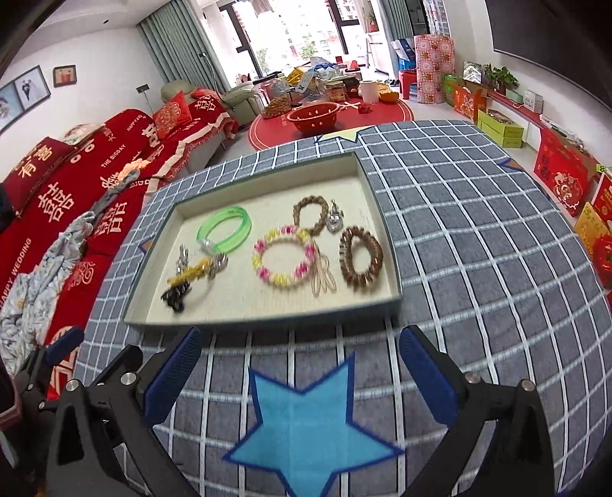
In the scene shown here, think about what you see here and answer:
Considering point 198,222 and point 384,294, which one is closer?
point 384,294

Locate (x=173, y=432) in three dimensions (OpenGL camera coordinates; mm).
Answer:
(-118, -160, -153)

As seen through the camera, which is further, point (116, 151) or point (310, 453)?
point (116, 151)

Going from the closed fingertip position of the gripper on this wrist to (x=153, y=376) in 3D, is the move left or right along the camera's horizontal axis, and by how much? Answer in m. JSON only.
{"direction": "left", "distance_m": 0.052}

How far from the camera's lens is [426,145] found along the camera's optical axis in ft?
1.004

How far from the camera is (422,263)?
0.631ft

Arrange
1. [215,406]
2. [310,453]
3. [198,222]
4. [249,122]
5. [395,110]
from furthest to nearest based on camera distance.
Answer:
[249,122] > [395,110] > [198,222] > [215,406] > [310,453]

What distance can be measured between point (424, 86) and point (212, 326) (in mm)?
2576

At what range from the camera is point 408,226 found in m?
0.221

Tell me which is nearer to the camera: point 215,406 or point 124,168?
point 215,406

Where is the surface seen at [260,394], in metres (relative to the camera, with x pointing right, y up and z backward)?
(-0.031, -0.106, -0.164)

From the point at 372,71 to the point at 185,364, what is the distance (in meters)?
4.774

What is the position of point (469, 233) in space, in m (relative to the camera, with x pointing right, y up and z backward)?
(0.172, 0.028, -0.193)

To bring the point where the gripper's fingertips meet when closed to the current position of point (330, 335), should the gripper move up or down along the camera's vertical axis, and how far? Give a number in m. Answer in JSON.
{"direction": "down", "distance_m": 0.022}

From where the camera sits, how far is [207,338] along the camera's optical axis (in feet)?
0.684

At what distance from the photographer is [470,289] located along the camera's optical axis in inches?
6.35

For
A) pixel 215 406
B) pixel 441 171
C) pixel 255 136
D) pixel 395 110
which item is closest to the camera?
pixel 215 406

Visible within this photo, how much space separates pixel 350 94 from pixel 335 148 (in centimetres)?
82.0

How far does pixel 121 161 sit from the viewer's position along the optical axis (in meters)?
1.294

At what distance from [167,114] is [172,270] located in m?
2.125

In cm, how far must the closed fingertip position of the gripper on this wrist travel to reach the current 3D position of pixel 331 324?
6.2

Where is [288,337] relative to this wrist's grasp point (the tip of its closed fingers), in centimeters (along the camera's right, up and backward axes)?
(-1.1, -2.6, -5.9)

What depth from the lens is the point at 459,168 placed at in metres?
0.253

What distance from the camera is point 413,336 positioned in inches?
3.51

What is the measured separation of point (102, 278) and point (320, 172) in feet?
2.921

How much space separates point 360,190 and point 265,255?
13.8cm

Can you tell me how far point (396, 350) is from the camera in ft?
0.513
